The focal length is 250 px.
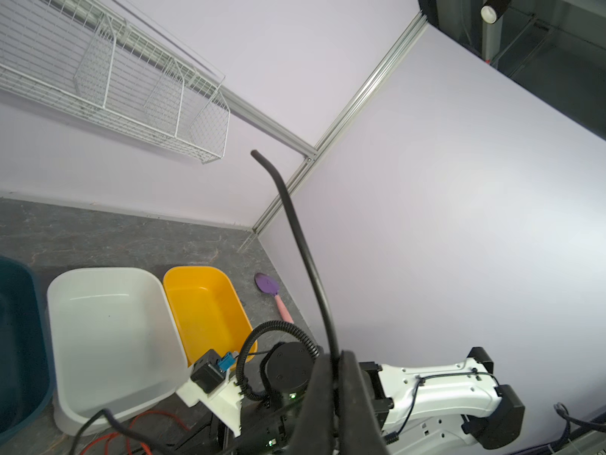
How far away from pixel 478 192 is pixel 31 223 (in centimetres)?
103.2

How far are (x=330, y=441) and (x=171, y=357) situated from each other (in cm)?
53.4

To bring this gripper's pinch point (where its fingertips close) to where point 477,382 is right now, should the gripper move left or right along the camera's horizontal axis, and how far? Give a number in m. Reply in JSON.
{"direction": "right", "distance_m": 0.249}

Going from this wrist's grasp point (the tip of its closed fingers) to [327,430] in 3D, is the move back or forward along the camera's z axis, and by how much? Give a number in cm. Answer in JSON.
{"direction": "back", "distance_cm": 3.2}

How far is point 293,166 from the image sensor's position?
1009 millimetres

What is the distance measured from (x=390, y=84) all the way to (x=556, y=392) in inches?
36.99

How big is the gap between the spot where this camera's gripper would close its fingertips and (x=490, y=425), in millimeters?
448

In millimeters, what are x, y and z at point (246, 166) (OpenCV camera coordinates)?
(-183, -193, 881)

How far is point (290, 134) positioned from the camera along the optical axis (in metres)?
0.862

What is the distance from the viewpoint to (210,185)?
859mm

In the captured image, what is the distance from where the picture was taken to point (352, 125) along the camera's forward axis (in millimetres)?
938

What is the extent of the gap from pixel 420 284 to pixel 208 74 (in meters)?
0.765

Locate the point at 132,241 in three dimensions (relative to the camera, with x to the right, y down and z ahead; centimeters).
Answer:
(-41.2, 3.1, 67.8)

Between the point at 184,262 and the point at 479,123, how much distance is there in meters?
0.911

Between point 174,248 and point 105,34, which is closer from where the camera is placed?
point 105,34

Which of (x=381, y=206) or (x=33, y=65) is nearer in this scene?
(x=33, y=65)

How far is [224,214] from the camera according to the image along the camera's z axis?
3.221ft

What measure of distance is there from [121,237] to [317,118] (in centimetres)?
65.7

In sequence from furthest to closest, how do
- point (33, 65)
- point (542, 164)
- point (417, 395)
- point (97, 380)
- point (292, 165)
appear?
point (292, 165), point (542, 164), point (33, 65), point (97, 380), point (417, 395)

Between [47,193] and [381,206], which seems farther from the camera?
[381,206]

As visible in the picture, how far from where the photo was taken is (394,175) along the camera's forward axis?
0.822 metres

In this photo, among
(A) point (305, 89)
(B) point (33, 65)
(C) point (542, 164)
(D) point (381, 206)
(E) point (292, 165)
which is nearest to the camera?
(B) point (33, 65)

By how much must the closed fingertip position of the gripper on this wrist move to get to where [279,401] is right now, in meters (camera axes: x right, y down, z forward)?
(-0.035, 0.137, 0.207)

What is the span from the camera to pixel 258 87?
2.316ft

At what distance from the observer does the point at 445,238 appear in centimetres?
70.9

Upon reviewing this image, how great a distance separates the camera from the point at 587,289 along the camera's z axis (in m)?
0.520

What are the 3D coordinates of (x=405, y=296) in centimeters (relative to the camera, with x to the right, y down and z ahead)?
(31.9, 19.6, 75.8)
